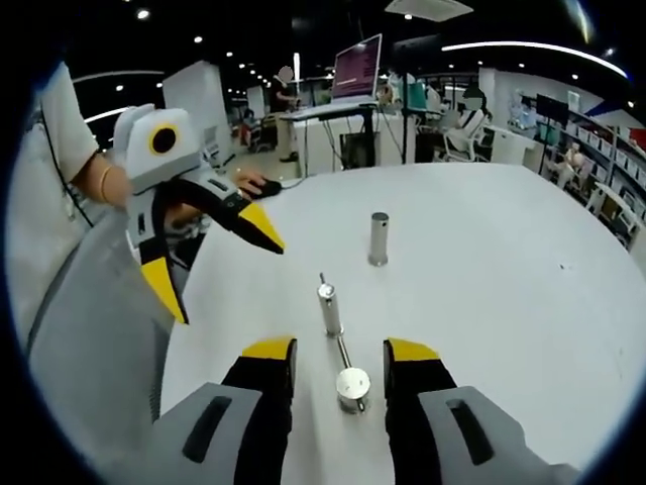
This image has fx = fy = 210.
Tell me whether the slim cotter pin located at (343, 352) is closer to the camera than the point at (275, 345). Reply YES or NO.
NO
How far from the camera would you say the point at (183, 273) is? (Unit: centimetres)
Approximately 27.0 centimetres
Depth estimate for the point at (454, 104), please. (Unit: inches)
Approximately 155.8 inches
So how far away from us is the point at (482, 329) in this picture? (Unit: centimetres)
Approximately 17.0 centimetres
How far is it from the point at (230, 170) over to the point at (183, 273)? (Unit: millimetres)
Approximately 3963 millimetres
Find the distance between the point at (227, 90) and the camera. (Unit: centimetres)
Approximately 347.7 centimetres
